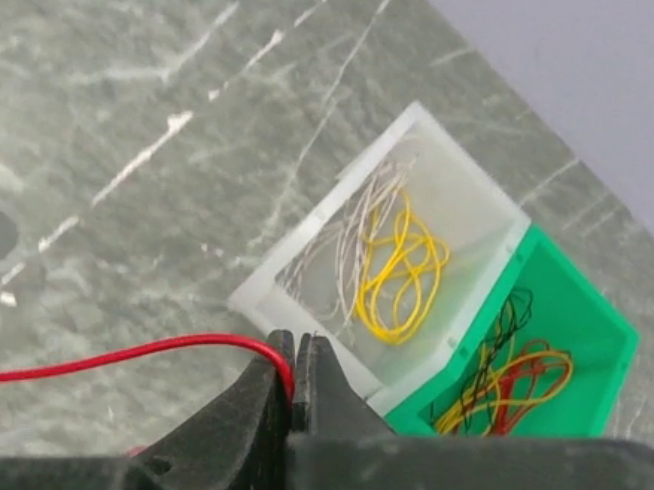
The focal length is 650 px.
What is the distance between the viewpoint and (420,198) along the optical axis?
0.492 metres

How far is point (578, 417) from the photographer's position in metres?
0.439

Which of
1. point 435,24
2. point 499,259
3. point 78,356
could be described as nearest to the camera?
point 78,356

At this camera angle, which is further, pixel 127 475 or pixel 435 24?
pixel 435 24

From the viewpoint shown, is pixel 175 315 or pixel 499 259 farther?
pixel 499 259

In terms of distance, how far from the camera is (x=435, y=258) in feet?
1.598

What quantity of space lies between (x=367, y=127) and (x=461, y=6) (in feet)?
0.566

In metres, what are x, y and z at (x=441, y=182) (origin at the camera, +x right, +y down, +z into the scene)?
(0.083, -0.045, 0.471)

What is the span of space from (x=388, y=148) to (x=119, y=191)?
17.5 centimetres

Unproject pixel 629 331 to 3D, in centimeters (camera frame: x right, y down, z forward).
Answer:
(22.2, 6.3, 47.0)

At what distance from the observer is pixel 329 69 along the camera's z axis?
1.735 ft

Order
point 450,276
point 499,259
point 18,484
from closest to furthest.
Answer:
1. point 18,484
2. point 499,259
3. point 450,276

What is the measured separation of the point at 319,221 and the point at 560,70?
1.105 ft

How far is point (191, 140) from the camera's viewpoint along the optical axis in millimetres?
449

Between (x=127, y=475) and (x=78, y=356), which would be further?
(x=78, y=356)

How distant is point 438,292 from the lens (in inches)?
18.34

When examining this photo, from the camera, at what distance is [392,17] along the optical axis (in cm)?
58.3

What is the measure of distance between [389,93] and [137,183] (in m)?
0.236

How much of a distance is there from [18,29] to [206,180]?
6.02 inches

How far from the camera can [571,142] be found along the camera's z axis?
2.083 ft

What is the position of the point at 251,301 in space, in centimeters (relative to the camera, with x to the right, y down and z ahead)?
(-4.6, 3.4, 38.9)

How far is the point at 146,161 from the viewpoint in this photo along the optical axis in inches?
16.87

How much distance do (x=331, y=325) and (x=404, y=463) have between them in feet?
1.347
